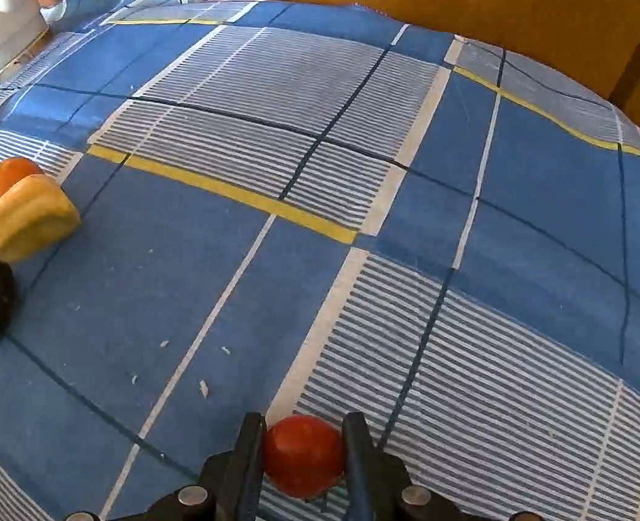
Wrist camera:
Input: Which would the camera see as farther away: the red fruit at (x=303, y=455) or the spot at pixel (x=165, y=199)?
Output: the spot at pixel (x=165, y=199)
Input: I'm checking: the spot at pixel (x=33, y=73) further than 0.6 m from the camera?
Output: no
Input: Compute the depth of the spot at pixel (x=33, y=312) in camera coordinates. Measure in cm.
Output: 13.6 cm
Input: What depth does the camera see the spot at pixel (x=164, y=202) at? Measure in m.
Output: 0.164 m
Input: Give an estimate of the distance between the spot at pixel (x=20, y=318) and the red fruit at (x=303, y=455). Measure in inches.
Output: 5.7 in
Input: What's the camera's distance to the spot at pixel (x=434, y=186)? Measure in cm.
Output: 16.7 cm
